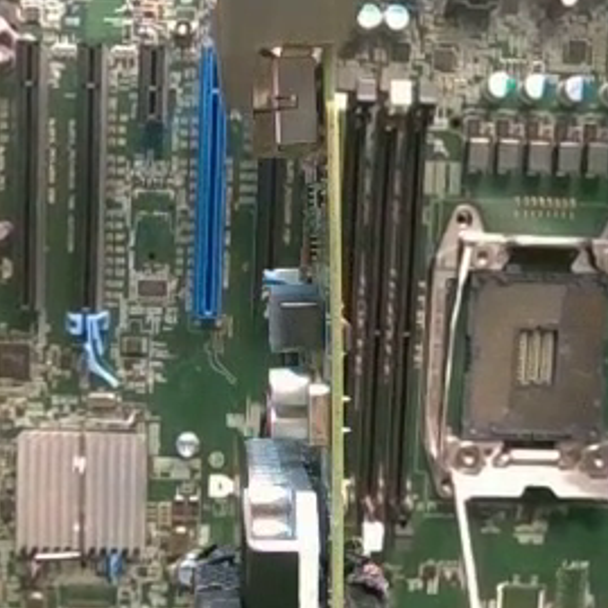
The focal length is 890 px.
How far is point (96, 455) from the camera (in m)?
0.310
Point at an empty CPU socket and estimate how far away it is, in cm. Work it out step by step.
Pixel: (541, 360)
Opposite edges: (533, 440), (543, 273)
Size in pixels = sqrt((543 - 533)^2 + (440 - 273)^2) = 167 px
Real size: about 5.9 cm
Distance = focal length * real size / size in pixels = 890 * 5.9 / 167 = 31.4 cm
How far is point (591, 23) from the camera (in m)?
0.302
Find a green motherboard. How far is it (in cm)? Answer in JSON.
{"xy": [107, 218], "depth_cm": 30.5}
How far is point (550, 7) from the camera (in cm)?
30.1
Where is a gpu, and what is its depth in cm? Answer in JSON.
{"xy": [283, 545], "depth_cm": 12.6}
